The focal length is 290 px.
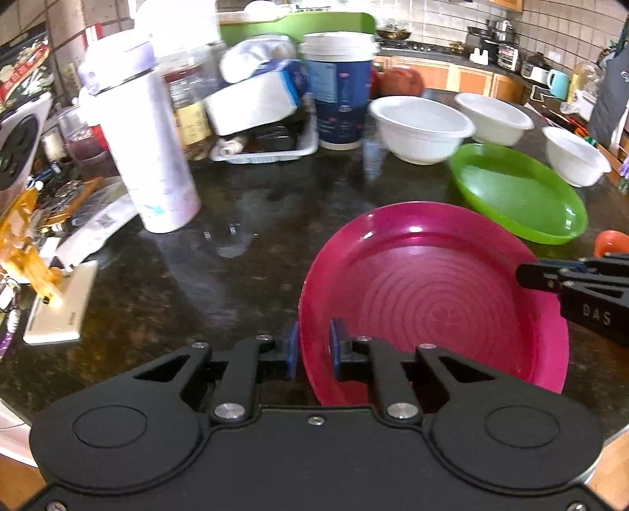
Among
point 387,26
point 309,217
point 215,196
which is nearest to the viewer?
point 309,217

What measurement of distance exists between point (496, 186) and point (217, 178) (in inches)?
13.15

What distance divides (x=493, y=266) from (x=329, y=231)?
139mm

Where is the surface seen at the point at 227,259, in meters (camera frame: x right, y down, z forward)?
(-0.074, 0.002, 0.237)

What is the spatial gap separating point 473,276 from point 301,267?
13.1 centimetres

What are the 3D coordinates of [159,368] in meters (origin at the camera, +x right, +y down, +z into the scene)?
(-0.048, 0.034, 0.076)

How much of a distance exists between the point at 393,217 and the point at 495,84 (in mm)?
2858

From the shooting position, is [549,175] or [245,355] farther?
[549,175]

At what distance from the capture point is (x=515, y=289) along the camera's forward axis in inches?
7.02

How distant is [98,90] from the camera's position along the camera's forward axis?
6.00 inches

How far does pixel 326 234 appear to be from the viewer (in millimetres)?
252

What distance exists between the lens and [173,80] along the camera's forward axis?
0.876 ft

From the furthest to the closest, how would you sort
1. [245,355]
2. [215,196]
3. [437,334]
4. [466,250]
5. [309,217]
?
[215,196] → [309,217] → [466,250] → [437,334] → [245,355]

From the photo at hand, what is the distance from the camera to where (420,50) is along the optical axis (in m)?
2.01

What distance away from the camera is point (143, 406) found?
55 mm

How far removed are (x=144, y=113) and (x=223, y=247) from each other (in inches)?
5.35

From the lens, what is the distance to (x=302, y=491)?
0.04 metres

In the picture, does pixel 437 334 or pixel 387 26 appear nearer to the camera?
pixel 437 334

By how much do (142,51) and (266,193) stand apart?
0.621 feet

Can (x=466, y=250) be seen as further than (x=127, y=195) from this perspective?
No

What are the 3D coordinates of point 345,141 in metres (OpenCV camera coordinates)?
(0.035, -0.144, 0.346)

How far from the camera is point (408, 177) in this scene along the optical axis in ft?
1.02

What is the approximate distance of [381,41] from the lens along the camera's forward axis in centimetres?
214.3
